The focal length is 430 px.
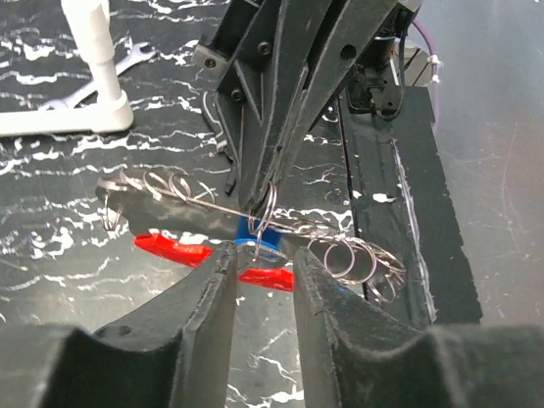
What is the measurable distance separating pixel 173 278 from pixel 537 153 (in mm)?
484

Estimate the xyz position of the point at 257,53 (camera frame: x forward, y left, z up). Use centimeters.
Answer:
(20.9, 0.7, 7.4)

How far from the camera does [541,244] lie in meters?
0.484

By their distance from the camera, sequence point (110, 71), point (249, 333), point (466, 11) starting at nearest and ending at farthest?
point (249, 333) → point (110, 71) → point (466, 11)

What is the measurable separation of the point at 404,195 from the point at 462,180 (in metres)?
0.080

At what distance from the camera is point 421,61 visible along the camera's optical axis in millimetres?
613

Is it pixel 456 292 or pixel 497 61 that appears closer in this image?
pixel 456 292

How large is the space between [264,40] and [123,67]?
439 millimetres

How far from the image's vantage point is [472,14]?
684 millimetres

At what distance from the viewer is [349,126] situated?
1.821 ft

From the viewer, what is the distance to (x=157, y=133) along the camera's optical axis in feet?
1.734

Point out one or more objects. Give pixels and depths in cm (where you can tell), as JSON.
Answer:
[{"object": "keys", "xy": [175, 217], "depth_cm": 19.7}, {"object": "red keyring", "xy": [173, 250]}]

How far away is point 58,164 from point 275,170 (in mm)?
407

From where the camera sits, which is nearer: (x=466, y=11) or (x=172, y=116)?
(x=172, y=116)

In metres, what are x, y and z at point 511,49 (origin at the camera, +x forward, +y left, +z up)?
(0.647, -0.368, 0.238)

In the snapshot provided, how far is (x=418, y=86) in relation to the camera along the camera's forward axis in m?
0.595

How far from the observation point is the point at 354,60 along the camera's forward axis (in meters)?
0.190

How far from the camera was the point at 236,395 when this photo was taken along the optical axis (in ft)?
1.272
